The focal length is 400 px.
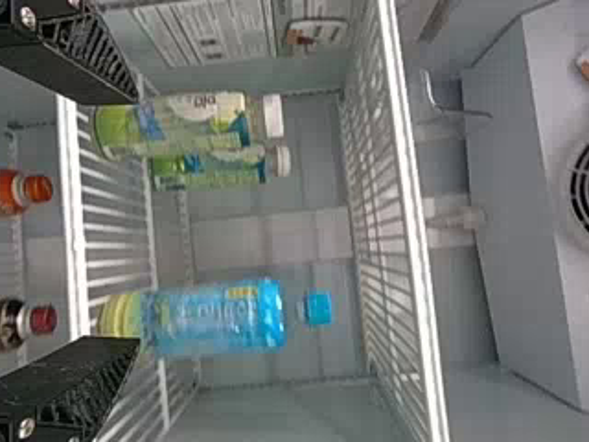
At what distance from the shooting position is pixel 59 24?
133mm

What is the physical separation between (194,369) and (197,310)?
0.377m

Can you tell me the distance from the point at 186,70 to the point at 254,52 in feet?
0.330

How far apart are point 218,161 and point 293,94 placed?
0.224m

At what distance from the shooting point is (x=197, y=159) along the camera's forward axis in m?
0.496

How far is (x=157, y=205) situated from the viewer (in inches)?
23.62

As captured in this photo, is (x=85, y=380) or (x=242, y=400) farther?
(x=242, y=400)

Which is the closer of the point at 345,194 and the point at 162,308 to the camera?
the point at 162,308

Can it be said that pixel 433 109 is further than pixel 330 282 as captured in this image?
No

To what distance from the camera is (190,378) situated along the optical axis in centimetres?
65.9

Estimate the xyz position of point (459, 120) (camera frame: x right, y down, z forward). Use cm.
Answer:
(15.6, -9.5, 38.1)

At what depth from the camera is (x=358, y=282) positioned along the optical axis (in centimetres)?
66.6

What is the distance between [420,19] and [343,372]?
534 mm

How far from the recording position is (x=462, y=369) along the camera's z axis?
0.628 meters

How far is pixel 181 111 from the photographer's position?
36.9 centimetres

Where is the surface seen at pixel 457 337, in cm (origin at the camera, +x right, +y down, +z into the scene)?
(26.3, 18.9, 65.0)

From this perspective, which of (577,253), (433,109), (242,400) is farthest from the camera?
(242,400)

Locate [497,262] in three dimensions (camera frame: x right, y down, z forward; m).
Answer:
(0.298, 0.061, 0.590)

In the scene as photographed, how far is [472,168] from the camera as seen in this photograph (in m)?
0.635

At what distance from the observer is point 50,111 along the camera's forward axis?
0.616 metres

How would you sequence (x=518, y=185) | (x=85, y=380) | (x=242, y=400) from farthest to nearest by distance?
(x=242, y=400), (x=518, y=185), (x=85, y=380)

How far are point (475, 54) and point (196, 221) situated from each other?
0.499 meters

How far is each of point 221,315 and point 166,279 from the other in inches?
10.28
